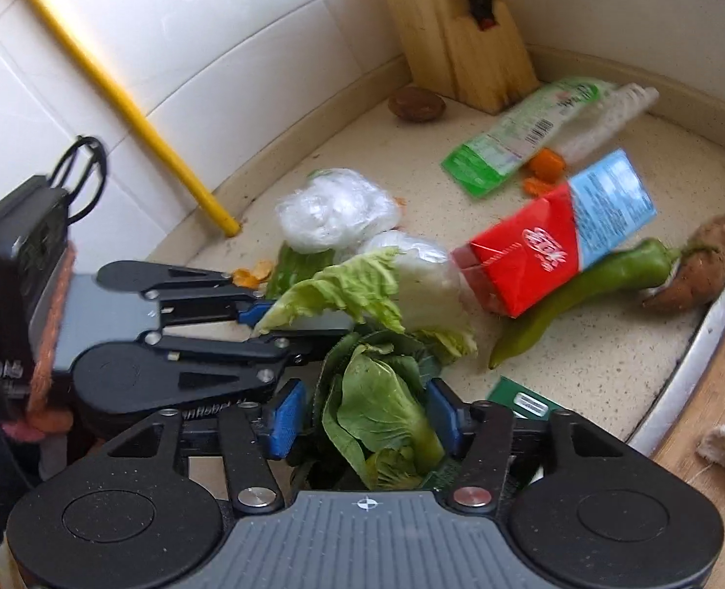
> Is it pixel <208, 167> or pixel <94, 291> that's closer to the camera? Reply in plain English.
The nearer to the camera, of pixel <208, 167> and pixel <94, 291>, is pixel <94, 291>.
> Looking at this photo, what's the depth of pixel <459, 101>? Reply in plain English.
In camera coordinates, pixel <459, 101> has a depth of 36.4 cm.
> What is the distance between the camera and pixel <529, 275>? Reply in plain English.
From where the picture was taken, pixel <529, 275> is about 15.4 cm away.
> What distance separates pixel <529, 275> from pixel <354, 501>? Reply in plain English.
The straight-line distance between pixel <529, 275> and pixel <354, 501> is 13.3 cm.
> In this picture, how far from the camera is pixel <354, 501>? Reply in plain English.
The image puts pixel <354, 501> at a depth of 5.6 cm.
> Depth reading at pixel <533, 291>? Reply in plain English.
Along the camera's viewing axis, pixel <533, 291> is 15.5 cm out.
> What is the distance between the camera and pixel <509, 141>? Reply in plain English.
Pixel <509, 141> sits 27.4 cm from the camera.
